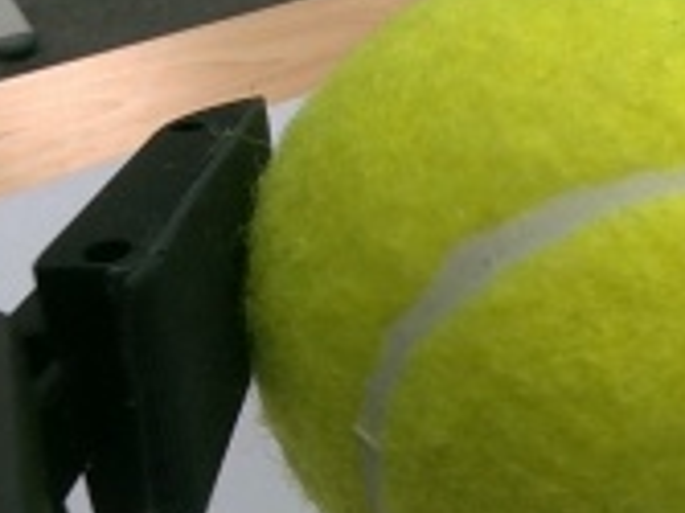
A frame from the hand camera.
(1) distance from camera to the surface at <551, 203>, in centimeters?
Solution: 7.3
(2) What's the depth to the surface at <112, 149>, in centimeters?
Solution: 43.8
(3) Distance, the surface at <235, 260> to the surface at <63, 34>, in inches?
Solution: 63.8
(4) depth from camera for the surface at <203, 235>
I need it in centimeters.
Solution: 9.1
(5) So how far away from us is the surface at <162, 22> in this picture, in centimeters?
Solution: 164.8
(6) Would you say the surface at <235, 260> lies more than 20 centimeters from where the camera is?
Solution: no
